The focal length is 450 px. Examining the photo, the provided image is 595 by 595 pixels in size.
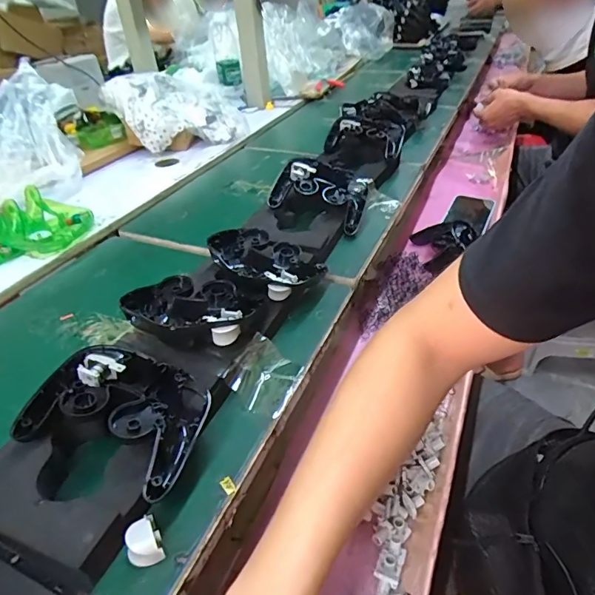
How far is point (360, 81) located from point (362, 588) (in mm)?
1517

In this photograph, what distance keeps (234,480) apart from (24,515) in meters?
0.15

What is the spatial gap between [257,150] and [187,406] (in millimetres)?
758

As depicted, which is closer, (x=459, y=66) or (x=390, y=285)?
(x=390, y=285)

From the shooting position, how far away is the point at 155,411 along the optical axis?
0.36m

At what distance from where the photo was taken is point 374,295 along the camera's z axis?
27.32 inches

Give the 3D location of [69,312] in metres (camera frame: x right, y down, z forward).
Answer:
(-0.283, 0.019, 0.555)

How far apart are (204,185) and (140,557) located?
0.68 metres

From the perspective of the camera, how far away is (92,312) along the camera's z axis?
0.55m

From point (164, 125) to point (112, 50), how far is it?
1.94 metres

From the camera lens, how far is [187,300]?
44.5 cm

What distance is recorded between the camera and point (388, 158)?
0.80m

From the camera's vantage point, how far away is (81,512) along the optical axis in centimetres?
30.9

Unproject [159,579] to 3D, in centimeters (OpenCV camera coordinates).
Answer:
(-9.3, 19.0, 30.2)

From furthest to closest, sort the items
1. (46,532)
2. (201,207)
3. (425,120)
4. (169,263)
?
(425,120)
(201,207)
(169,263)
(46,532)

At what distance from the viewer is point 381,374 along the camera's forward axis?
34.2 cm

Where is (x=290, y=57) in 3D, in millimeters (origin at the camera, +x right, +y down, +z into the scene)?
(-19, -648, 1209)

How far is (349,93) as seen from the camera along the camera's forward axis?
1419 millimetres

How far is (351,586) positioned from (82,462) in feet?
0.83

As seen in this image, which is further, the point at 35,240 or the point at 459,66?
the point at 459,66

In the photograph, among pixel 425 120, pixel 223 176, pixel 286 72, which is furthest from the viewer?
pixel 286 72

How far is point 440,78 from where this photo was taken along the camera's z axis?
1299 mm

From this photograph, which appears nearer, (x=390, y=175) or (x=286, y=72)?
(x=390, y=175)
